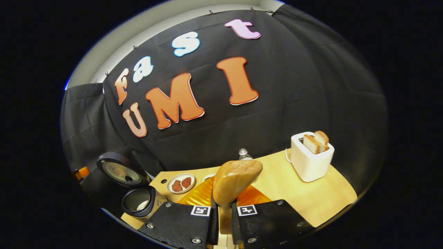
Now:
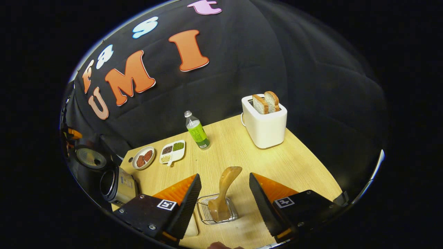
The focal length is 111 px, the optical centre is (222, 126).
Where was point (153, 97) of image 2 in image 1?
[200, 127]
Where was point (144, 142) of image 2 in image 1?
[181, 167]
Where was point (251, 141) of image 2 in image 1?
[297, 176]
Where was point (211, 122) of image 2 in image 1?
[256, 156]
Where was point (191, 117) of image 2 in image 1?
[246, 155]
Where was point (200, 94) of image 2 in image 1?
[248, 128]
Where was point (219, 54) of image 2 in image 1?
[267, 88]
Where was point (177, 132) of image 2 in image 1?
[219, 163]
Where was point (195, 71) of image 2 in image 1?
[244, 105]
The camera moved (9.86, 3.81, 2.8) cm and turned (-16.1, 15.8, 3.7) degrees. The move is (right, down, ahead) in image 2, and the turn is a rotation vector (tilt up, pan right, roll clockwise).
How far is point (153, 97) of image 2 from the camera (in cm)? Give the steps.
In image 1: (200, 127)
Lens distortion: too large to triangulate
Estimated depth ≈ 54.8 cm
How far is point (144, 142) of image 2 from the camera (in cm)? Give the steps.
In image 1: (181, 167)
Lens distortion: too large to triangulate
Estimated depth ≈ 72.6 cm
